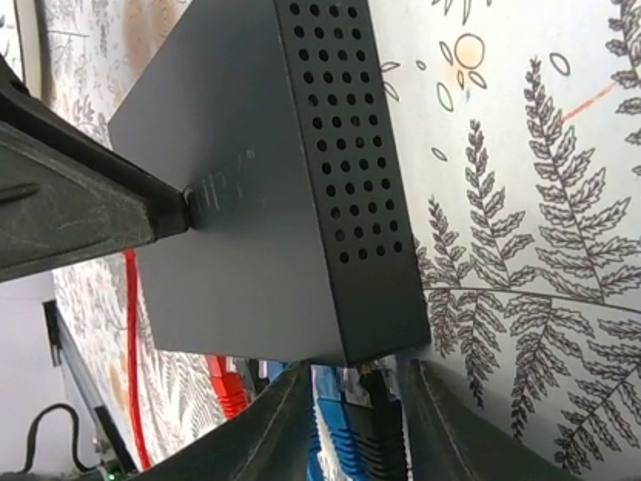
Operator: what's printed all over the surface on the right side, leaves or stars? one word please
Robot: leaves
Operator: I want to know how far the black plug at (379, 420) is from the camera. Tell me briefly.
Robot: Approximately 14.4 centimeters.
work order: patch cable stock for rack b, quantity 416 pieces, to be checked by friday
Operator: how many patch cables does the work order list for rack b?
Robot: the work order lists 416 pieces.
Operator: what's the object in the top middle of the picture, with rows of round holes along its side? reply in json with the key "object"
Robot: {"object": "black box with vent holes and cables plugged into it"}
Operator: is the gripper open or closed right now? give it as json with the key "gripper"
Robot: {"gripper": "open"}
